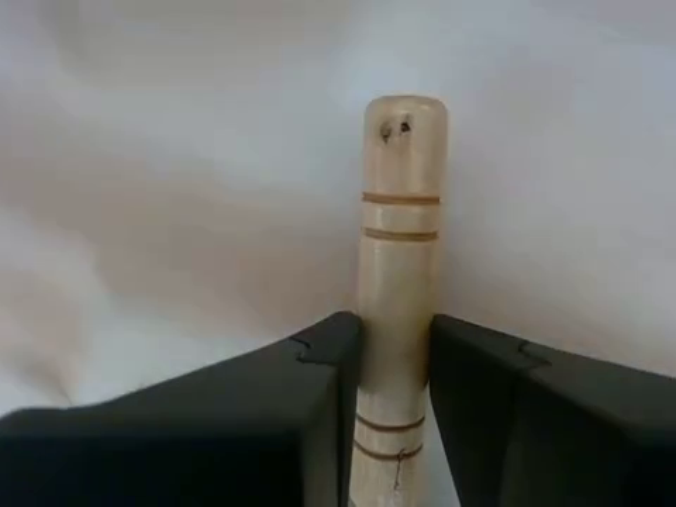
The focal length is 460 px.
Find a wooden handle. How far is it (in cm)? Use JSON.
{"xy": [403, 119], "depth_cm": 8.9}
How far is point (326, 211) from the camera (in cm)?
10.9
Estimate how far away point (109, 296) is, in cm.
12.0
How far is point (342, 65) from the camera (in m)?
0.105
